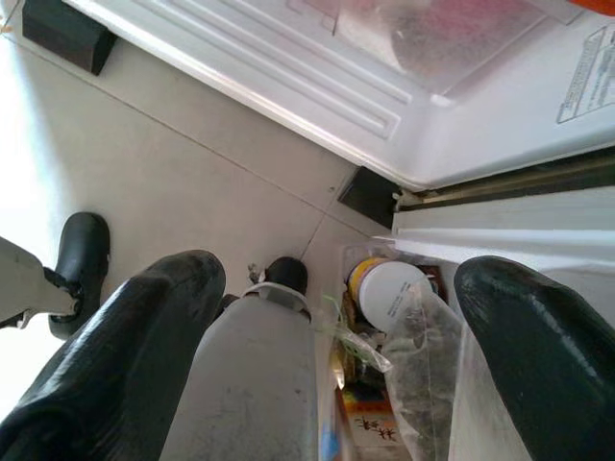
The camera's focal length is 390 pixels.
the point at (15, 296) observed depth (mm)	426
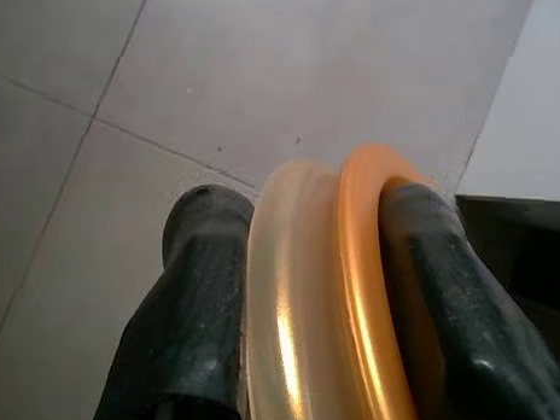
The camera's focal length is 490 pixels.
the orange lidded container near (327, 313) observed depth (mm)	68
